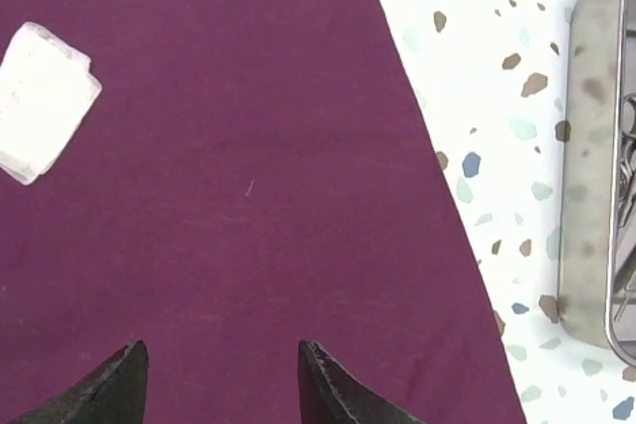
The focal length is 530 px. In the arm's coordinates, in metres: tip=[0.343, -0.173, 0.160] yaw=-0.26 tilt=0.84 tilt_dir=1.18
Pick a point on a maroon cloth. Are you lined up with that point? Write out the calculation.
Maroon cloth: pixel (246, 202)
Going straight down, the gripper lands at: (196, 302)
Offset right in the picture: about 0.027 m
Offset up in the picture: about 0.056 m
Picture right, in the arm's axes = (cos(yaw), sin(yaw)) = (cos(-0.26), sin(-0.26)) = (0.966, -0.257)
Picture up, in the arm's axes = (-sin(yaw), cos(yaw)) = (0.257, 0.966)
Move = offset right * picture right + offset up * picture up = 0.027 * (0.966, -0.257) + 0.056 * (0.257, 0.966) = (0.040, 0.047) m
Target = tip + move = (0.343, -0.173) + (0.040, 0.047) = (0.383, -0.126) m
Length of the move = sqrt(0.040^2 + 0.047^2) = 0.062 m
Lined up (within 0.02 m)? 0.062 >= 0.02, so no
